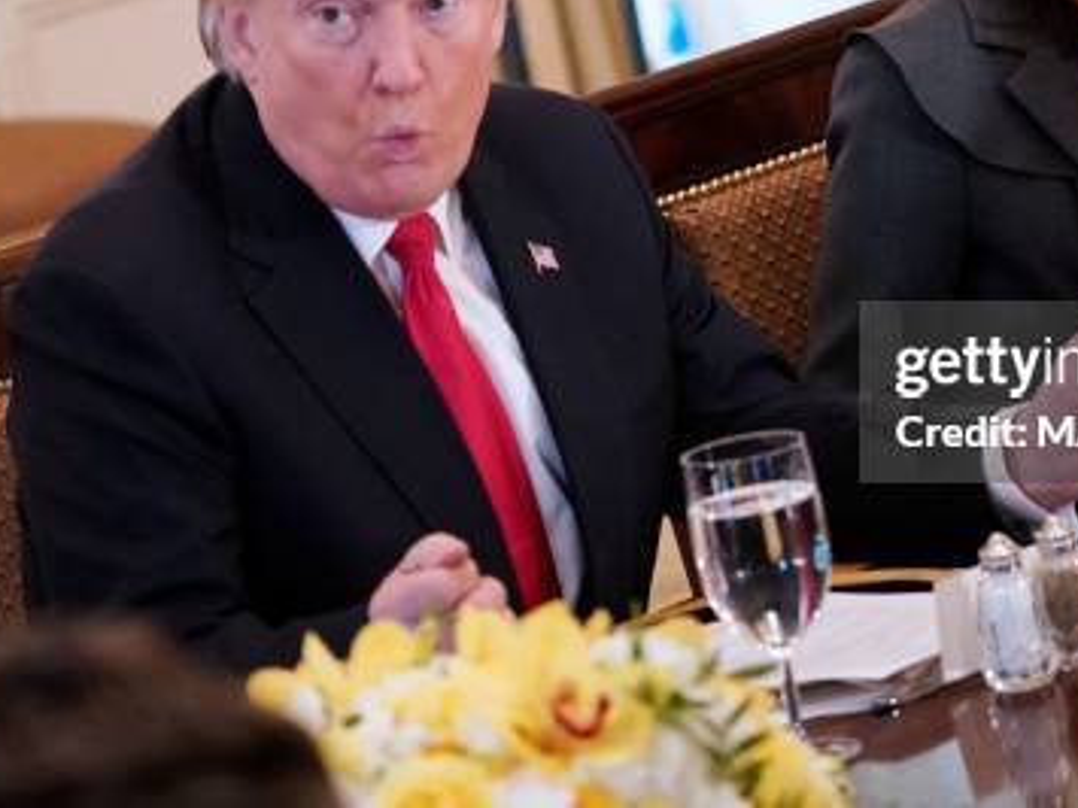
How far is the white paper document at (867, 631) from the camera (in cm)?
388.0
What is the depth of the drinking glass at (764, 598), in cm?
333.7
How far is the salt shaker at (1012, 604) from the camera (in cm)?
364.1
